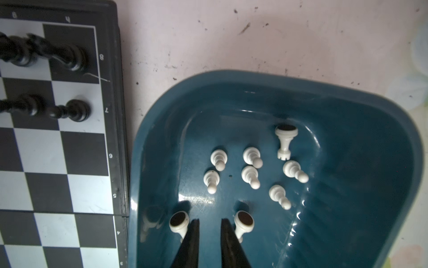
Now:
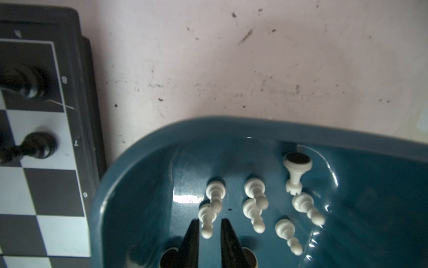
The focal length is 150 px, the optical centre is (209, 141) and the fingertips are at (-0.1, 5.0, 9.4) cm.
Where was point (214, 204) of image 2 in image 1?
[218, 165]
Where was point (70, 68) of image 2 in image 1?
[108, 47]
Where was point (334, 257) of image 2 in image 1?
[320, 216]
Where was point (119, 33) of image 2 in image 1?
[143, 23]
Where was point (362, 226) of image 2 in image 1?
[344, 186]
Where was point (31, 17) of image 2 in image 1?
[80, 7]
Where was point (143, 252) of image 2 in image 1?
[155, 212]
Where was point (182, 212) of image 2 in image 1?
[190, 178]
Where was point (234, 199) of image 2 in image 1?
[234, 166]
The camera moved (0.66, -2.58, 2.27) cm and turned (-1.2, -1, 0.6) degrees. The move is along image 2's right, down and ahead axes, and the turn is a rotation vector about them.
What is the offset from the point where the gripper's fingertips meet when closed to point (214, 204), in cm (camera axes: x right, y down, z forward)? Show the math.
Same point in image 1: (218, 165)
Lens distortion: small
Without the rotation = (218, 165) rotated by (1.2, 1, -0.6) degrees = (221, 162)
Disparity in y = 162 − 204 = -42 px
Pixels from centre = 162 − 141 = 21 px
Depth = (focal length × move down − pixels from centre × move ahead) / disparity = (150 × (-2.58) − 21 × 2.27) / (-42) = (-387 − 47.67) / (-42) = -434.67 / (-42) = 10.3 cm
Right of the camera ≈ 0.3 cm
Down from the camera ≈ 4.0 cm
Offset = (right, down, depth) − fingertips = (0.3, 4.0, 10.3) − (-0.1, 5.0, 9.4) = (0.4, -1.0, 0.9) cm
Would the fingertips close on that exact spot? maybe
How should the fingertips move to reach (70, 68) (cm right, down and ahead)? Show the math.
Same point in image 1: (108, 47)
Lens distortion: small
Without the rotation = (108, 47) rotated by (1.2, 1, -0.6) degrees = (109, 45)
Disparity in x = 109 − 70 = 39 px
Pixels from centre = 109 − 209 = -100 px
Depth = (focal length × move right − pixels from centre × move ahead) / disparity = (150 × 0.66 − (-100) × 2.27) / 39 = (99 − (-227)) / 39 = 326 / 39 = 8.4 cm
Right of the camera ≈ -7.7 cm
Down from the camera ≈ -3.9 cm
Offset = (right, down, depth) − fingertips = (-7.7, -3.9, 8.4) − (-0.1, 5.0, 9.4) = (-7.6, -8.9, -1.0) cm
Would the fingertips close on that exact spot? no
